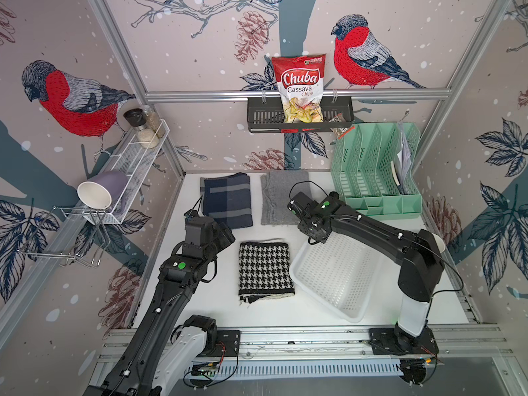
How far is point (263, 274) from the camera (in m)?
0.854
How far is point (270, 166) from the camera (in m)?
1.270
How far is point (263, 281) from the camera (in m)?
0.839
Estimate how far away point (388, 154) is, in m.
1.112
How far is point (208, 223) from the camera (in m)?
0.581
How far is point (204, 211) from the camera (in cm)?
106.2
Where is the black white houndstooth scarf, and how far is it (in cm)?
(265, 264), 87.3 cm
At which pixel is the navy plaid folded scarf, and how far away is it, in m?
(227, 199), 1.098 m
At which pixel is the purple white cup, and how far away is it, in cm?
(100, 192), 61.9 cm
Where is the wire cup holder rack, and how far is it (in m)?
(71, 234), 0.605 m
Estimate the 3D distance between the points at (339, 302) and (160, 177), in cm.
94.4
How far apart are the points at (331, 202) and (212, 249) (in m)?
0.336
